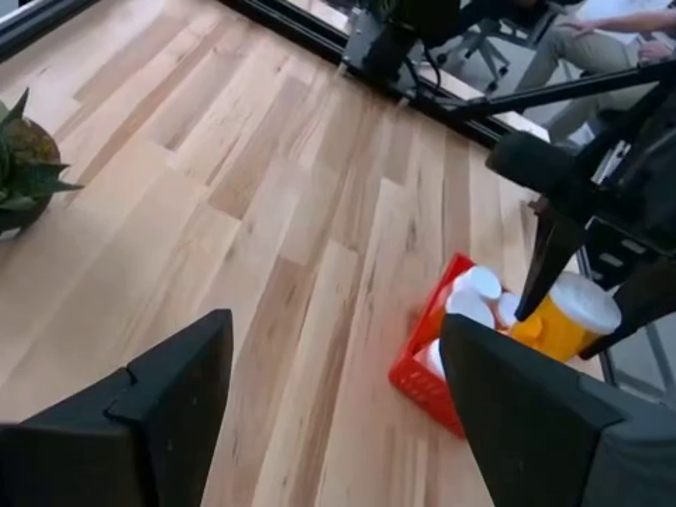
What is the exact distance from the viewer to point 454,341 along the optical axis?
0.102 metres

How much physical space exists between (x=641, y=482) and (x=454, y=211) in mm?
572

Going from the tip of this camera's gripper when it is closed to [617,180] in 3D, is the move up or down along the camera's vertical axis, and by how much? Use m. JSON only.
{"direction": "up", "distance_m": 0.062}

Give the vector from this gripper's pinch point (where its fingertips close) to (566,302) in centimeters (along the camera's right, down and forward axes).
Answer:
(13.6, 0.9, 17.6)

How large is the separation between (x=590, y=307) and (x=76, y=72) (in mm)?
503

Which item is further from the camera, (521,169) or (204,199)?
(204,199)

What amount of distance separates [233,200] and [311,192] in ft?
0.320

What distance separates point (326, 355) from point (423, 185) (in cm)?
30.9

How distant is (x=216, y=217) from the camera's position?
424mm

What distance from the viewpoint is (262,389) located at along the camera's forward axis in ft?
1.140

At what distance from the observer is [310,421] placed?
350 millimetres

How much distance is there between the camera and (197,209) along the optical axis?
42.0cm

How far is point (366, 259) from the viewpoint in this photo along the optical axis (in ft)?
1.582

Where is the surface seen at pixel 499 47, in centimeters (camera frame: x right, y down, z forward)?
(112.4, -144.9, 329.8)

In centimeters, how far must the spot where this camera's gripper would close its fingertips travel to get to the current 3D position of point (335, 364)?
29.1

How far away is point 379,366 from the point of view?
411 millimetres

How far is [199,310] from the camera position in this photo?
361 mm

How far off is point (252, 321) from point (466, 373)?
302 mm

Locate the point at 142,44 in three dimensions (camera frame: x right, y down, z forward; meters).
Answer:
(-0.232, -0.248, 0.524)

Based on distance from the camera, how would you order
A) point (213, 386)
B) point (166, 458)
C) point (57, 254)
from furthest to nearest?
point (57, 254) > point (213, 386) > point (166, 458)

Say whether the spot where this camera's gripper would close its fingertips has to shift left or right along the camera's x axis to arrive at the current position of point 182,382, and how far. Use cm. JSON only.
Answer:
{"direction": "left", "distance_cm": 2.6}

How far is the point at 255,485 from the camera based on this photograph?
12.01 inches

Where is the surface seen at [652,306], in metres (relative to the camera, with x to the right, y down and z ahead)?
(0.185, 0.031, 0.283)

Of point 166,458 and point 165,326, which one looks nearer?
point 166,458

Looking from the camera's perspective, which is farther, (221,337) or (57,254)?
(57,254)

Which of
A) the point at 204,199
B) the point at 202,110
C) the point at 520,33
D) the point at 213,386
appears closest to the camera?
the point at 213,386
